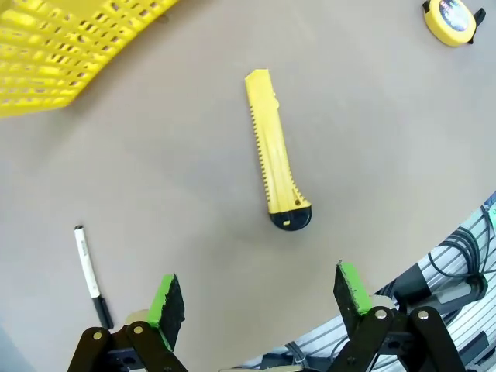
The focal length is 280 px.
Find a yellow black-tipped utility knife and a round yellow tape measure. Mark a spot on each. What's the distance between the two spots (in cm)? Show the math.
Yellow black-tipped utility knife: pixel (274, 150), depth ≈ 23.5 cm
Round yellow tape measure: pixel (452, 19), depth ≈ 18.6 cm
Gap in the image plane ≈ 22.7 cm
Depth gap = 23.5 - 18.6 = 4.9 cm
Distance = √(gap in the image plane² + depth gap²) = √(22.7² + 4.9²) = 23.2 cm
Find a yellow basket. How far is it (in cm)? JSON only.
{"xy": [63, 55], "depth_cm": 16.9}
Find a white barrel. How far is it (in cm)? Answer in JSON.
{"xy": [91, 272], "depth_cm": 28.5}
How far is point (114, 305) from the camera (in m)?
0.29
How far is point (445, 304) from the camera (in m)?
0.35
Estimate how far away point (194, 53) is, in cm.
23.9
